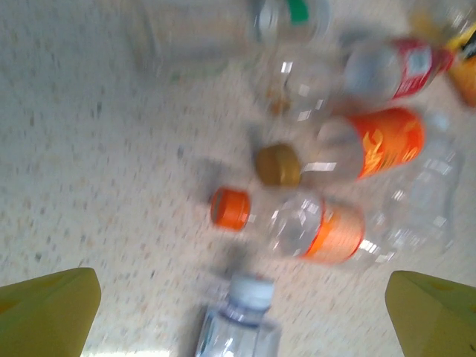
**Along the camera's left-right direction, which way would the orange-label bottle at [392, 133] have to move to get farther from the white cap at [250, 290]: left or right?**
right

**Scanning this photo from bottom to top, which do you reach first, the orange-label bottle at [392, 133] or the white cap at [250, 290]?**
the white cap

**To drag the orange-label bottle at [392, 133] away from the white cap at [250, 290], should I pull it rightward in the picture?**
yes

